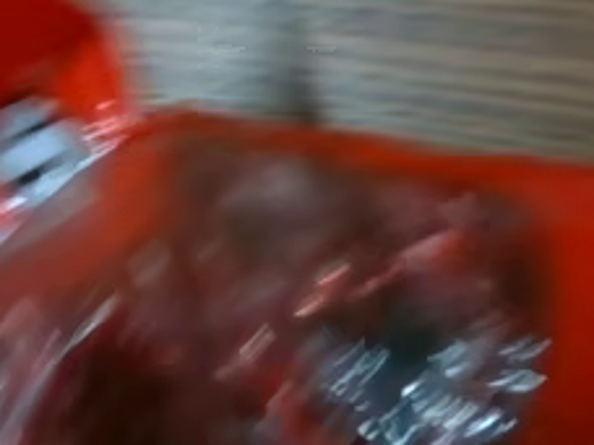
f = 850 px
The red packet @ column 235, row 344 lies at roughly 126 millimetres from the camera.
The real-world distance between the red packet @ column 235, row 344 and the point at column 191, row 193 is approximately 25 millimetres.
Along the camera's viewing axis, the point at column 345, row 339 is 123 millimetres out.
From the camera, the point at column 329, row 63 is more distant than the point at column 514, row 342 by 42 millimetres.
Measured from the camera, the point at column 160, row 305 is 129 millimetres away.
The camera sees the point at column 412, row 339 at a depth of 122 millimetres.
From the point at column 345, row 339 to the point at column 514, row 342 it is 25 millimetres.
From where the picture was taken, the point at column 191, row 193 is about 134 millimetres away.
